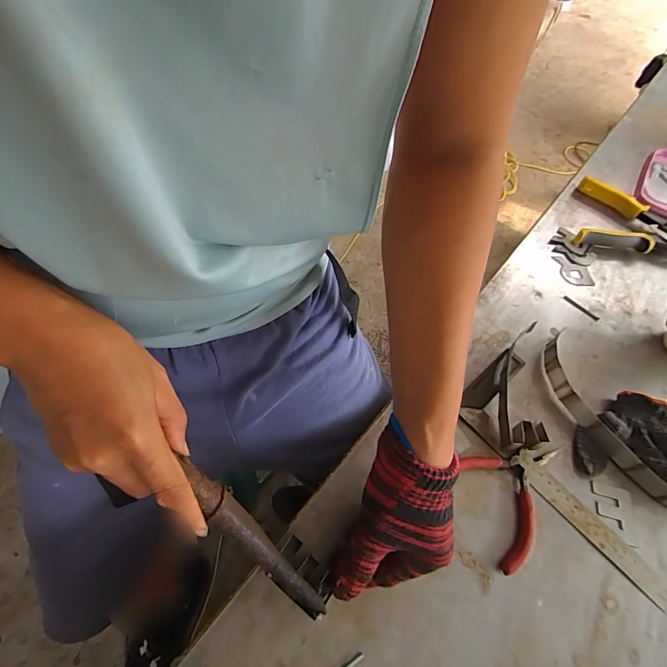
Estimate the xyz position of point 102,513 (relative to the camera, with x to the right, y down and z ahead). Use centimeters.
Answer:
(-25.4, 19.7, 40.1)

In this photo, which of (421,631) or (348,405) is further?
(348,405)

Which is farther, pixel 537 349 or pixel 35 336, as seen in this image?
pixel 537 349

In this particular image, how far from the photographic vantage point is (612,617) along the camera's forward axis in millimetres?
371

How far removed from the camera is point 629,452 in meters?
0.428

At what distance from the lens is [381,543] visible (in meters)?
0.289

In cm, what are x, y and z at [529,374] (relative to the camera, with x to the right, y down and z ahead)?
(23.8, 4.9, 49.8)

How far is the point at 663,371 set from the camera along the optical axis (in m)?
0.526

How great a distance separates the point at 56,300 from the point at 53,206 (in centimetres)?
7.4

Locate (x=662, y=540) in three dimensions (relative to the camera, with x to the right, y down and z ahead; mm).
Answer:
(320, 204, 413)

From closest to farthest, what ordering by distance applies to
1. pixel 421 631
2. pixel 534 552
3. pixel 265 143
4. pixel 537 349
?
pixel 265 143
pixel 421 631
pixel 534 552
pixel 537 349

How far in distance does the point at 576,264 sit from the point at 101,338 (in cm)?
63.3

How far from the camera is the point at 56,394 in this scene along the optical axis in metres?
0.218

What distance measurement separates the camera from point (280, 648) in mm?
320

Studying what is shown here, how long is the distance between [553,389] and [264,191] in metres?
0.423

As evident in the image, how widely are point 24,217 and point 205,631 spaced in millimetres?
339

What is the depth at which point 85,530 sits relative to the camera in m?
0.409

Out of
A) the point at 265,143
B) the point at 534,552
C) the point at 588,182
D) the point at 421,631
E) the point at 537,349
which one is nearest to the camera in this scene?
the point at 265,143

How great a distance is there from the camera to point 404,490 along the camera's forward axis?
281mm

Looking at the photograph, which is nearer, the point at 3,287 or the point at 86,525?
the point at 3,287

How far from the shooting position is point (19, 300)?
20.8cm

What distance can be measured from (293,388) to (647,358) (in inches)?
18.33

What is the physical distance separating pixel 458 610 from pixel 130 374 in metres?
0.343
